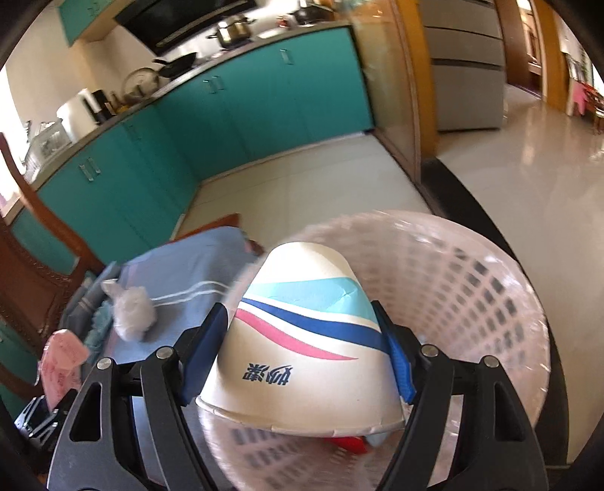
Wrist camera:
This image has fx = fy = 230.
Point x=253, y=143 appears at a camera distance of 1397 mm.
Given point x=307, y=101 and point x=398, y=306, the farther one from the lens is point x=307, y=101.
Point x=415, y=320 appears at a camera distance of 282 mm.
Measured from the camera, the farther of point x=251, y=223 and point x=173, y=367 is point x=251, y=223.
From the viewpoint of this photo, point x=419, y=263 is 226 mm away.
